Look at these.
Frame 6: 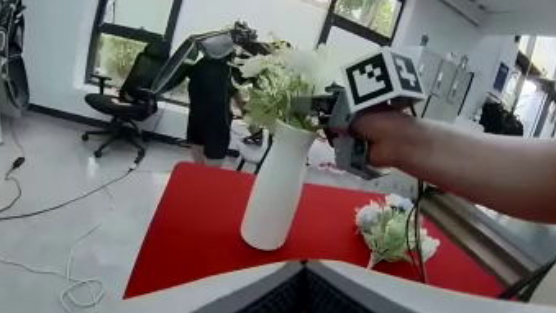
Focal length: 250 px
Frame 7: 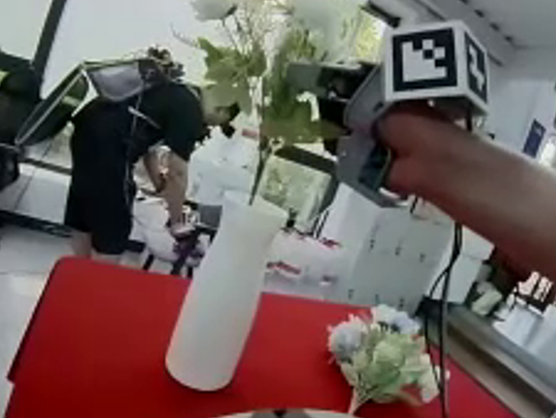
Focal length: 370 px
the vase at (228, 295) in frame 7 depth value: 415 millimetres.
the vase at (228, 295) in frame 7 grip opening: 83 millimetres.
